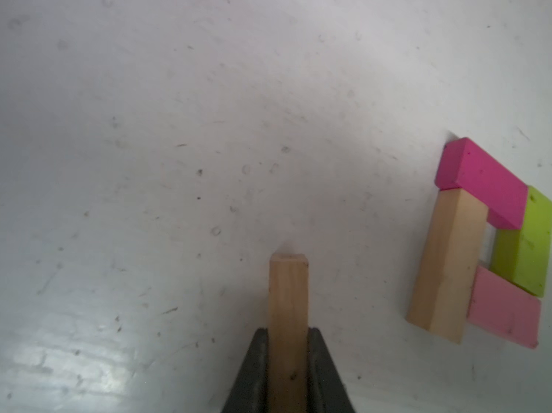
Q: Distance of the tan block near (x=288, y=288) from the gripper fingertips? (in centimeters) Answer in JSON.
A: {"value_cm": 2.2}
